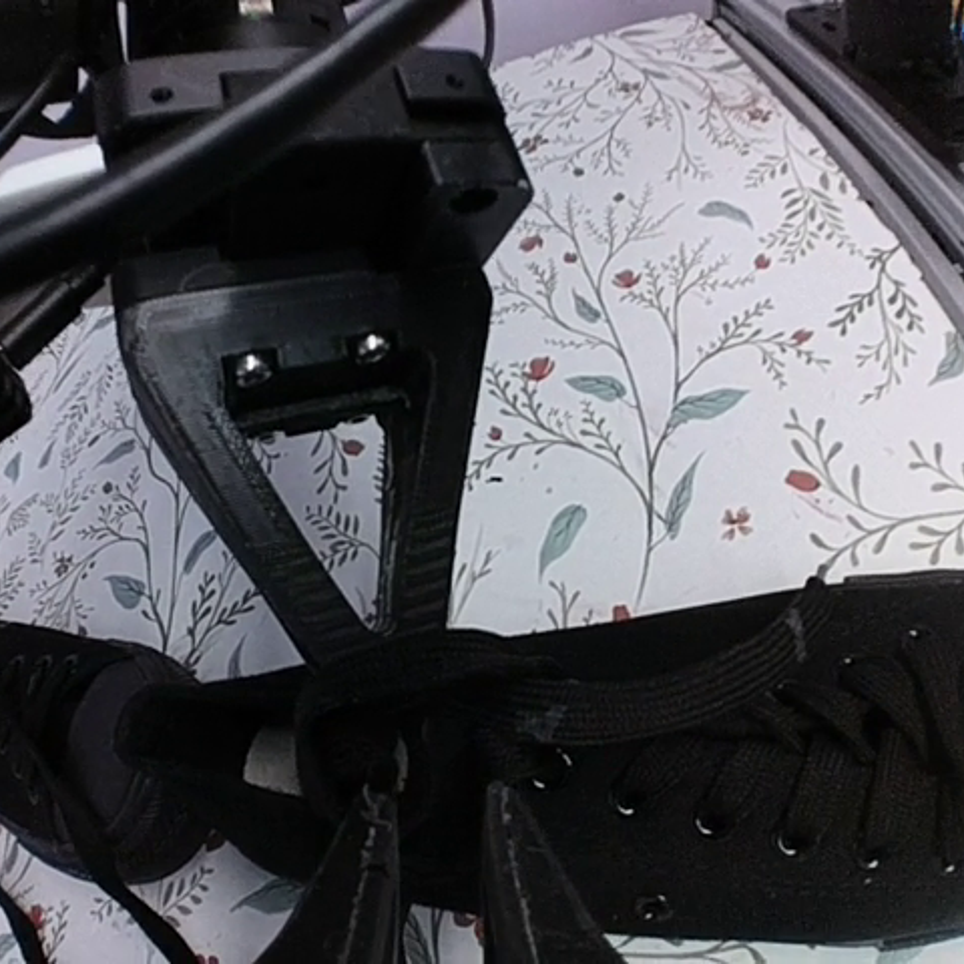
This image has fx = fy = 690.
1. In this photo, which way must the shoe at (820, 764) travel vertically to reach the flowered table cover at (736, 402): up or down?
up
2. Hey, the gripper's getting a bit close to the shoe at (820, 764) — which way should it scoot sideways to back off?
left
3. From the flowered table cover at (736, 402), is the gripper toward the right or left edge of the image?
left
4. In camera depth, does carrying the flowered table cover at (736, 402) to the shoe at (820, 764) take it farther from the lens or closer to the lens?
closer
